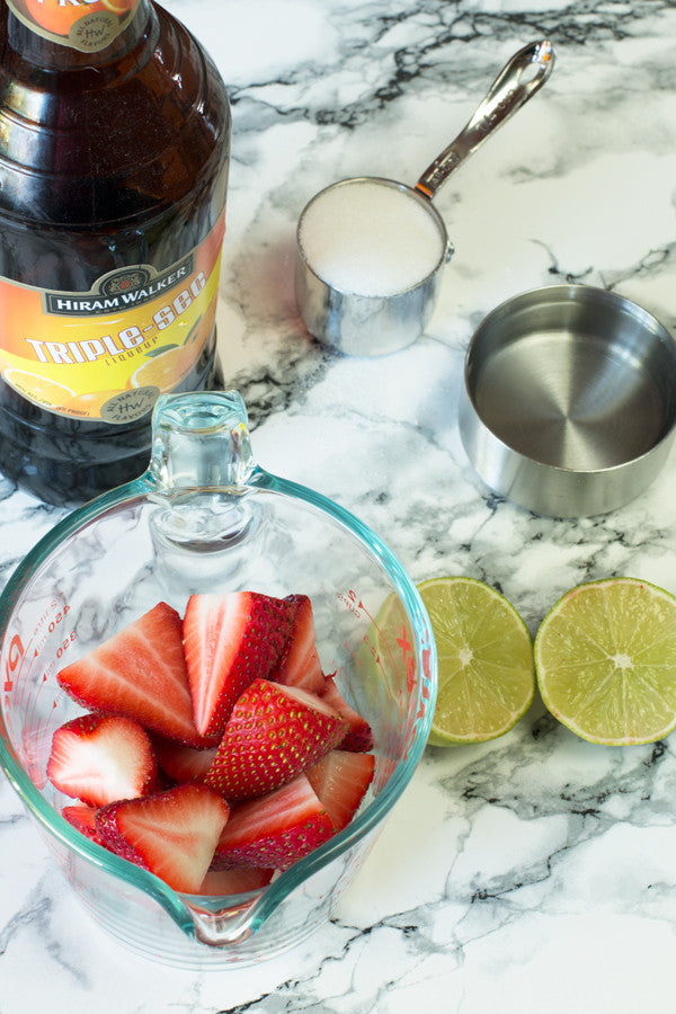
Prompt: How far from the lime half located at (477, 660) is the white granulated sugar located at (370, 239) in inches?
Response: 6.5

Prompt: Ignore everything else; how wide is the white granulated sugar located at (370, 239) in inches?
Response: 2.1

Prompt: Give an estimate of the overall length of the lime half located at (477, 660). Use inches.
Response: 2.1

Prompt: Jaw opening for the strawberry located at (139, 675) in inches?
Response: 1.4

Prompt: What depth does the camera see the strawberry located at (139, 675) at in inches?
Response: 23.0

